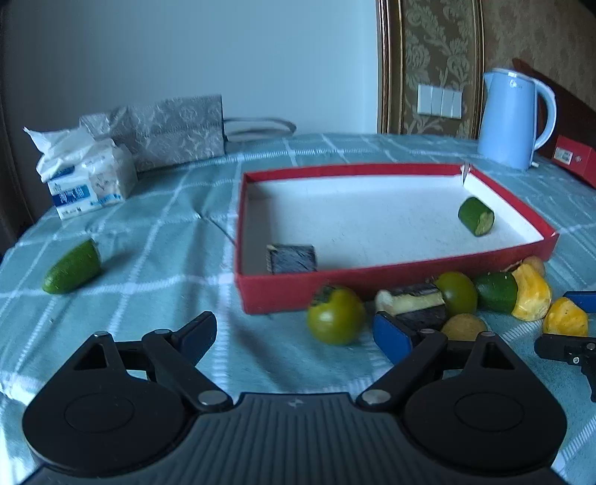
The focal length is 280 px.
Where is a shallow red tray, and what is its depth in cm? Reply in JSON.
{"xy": [395, 284], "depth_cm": 17.6}
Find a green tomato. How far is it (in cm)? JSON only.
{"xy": [335, 315], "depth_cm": 14.7}
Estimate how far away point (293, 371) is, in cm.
14.7
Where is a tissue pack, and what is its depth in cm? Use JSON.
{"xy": [88, 179], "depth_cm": 31.4}
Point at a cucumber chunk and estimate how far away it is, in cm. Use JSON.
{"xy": [476, 216], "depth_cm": 23.9}
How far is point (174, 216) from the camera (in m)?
0.303
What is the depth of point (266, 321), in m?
0.178
